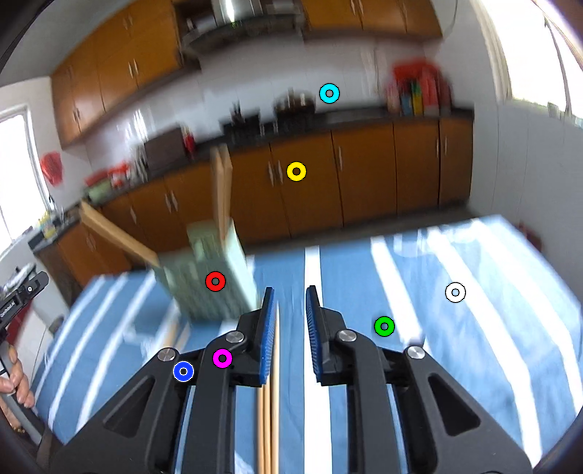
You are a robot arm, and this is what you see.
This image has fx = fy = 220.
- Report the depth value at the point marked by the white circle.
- 27.8cm
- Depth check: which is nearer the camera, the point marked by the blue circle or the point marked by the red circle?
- the point marked by the blue circle
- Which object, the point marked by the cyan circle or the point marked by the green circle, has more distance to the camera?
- the point marked by the cyan circle
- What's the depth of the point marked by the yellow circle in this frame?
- 132.5cm
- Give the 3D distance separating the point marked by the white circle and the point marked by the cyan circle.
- 175.7cm
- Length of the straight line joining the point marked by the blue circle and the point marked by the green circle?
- 27.7cm
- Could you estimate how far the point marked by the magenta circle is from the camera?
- 6.5cm
